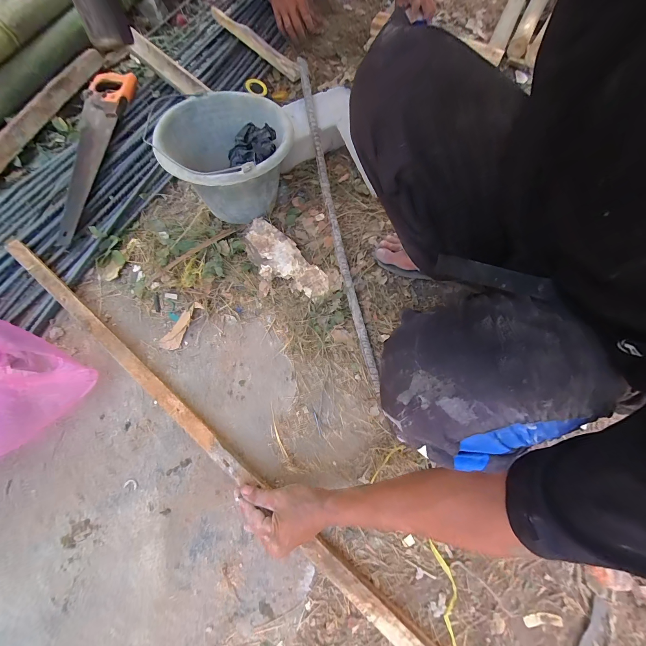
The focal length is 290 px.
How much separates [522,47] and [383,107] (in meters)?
1.093

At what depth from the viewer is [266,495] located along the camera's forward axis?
0.412m

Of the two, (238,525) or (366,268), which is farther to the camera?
(366,268)

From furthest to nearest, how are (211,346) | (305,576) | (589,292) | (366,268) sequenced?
(366,268), (211,346), (305,576), (589,292)

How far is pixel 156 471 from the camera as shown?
497mm

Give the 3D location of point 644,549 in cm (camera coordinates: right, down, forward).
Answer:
(21.6, 15.2, 19.5)

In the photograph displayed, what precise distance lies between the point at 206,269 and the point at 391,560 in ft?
2.002

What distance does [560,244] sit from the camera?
0.269 m

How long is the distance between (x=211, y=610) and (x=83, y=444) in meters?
0.340

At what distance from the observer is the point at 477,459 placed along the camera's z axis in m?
0.234

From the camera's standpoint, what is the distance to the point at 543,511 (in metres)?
0.244

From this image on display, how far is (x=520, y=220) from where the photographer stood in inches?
13.64

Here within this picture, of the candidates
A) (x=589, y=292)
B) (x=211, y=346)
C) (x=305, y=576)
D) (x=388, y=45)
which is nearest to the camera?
(x=589, y=292)

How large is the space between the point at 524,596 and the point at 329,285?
2.063 feet

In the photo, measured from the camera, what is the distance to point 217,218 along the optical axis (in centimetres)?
66.5

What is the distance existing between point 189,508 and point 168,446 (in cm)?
10.8

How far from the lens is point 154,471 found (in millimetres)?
496

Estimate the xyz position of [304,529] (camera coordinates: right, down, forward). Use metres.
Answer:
(-0.023, 0.262, 0.368)

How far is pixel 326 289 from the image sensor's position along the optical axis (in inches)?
23.95

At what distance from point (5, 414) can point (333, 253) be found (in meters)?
0.614

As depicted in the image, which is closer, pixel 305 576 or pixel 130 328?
pixel 305 576

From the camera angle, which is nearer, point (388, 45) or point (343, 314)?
point (388, 45)

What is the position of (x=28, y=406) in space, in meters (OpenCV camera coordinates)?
(-0.457, 0.130, 0.450)
